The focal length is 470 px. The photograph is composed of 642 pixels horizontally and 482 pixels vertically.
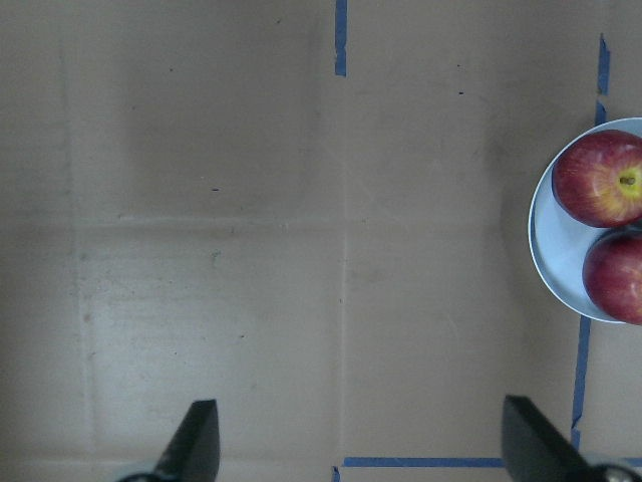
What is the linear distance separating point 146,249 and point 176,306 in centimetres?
6.0

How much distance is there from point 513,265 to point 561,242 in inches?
1.83

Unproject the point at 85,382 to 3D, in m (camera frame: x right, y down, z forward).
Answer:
(-0.229, 0.135, 0.450)

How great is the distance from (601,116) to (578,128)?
0.074 ft

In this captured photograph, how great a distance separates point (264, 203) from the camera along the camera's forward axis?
0.429 m

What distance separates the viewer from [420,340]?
0.444 m

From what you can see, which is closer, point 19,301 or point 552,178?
point 552,178

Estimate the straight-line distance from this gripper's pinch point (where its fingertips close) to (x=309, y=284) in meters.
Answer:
0.279

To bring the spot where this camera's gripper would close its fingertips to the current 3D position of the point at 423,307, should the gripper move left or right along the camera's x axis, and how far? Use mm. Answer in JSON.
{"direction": "right", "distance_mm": 84}

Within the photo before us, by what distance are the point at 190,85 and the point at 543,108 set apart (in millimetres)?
316

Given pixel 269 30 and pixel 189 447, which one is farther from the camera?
pixel 269 30

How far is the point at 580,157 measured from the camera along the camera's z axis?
0.367 m

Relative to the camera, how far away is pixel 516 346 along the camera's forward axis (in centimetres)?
44.5

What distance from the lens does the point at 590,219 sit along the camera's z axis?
377 mm

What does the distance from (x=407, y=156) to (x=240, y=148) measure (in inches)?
5.98

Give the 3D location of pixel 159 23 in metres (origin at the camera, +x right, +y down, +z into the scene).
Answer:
(-0.143, -0.192, 0.408)

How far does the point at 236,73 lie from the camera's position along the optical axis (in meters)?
0.414

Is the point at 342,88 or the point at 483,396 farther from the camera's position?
the point at 483,396

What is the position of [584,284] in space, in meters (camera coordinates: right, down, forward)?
(0.234, 0.038, 0.415)

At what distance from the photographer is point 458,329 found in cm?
44.2

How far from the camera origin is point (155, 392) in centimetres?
45.1

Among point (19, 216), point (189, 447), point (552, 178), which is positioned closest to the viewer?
point (189, 447)

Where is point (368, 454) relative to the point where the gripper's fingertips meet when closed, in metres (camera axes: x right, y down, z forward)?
(0.033, 0.151, 0.298)

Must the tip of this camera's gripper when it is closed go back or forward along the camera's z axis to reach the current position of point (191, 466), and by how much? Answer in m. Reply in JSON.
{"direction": "back", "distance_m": 0.042}

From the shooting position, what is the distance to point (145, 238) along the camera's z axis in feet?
1.420

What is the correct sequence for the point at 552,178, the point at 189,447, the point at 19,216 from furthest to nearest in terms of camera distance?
1. the point at 19,216
2. the point at 552,178
3. the point at 189,447

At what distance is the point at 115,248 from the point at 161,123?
123mm
